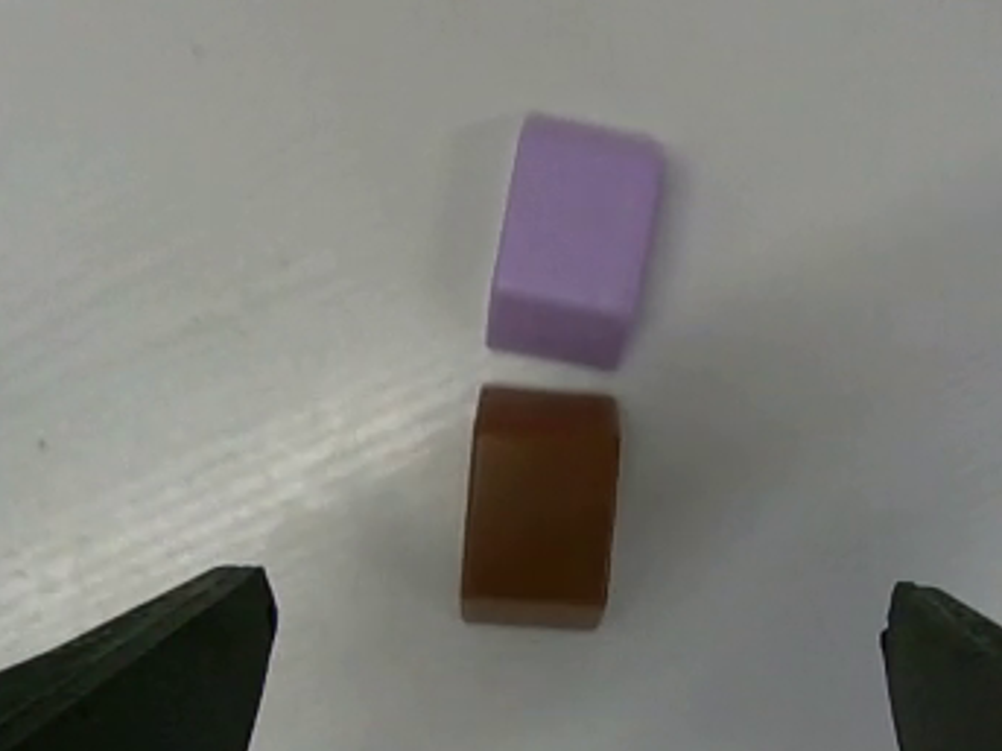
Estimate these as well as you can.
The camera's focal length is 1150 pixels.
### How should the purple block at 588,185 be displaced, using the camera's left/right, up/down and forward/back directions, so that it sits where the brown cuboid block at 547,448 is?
Left: 0.8 centimetres, down: 5.2 centimetres and back: 0.4 centimetres

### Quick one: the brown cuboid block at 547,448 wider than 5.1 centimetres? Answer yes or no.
No

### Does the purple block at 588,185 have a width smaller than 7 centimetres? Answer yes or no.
Yes

